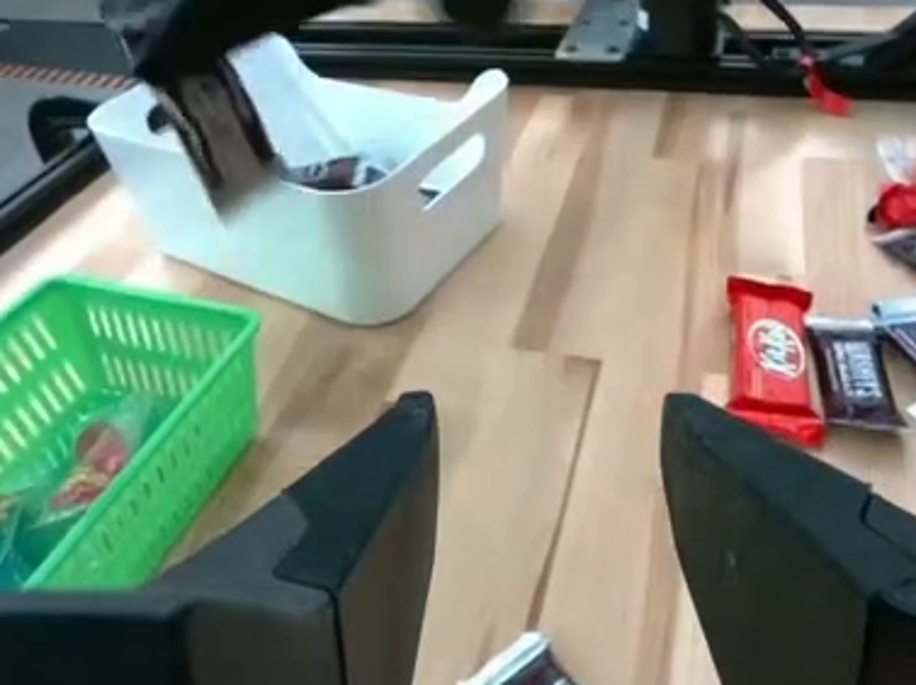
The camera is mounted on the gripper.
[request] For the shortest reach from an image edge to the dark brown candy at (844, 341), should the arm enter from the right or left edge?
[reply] right
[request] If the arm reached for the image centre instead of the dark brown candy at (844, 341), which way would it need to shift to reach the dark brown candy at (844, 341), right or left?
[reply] right
